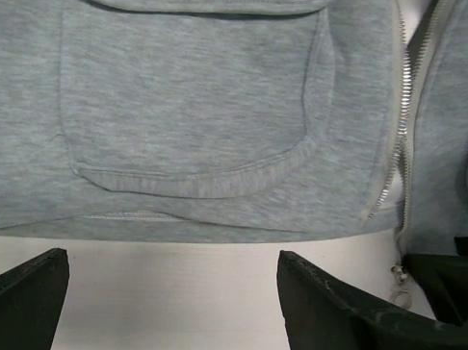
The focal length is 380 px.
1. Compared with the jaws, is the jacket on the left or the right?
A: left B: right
B: right
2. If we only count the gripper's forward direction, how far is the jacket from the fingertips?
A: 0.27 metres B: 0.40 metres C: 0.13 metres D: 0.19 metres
C: 0.13 metres
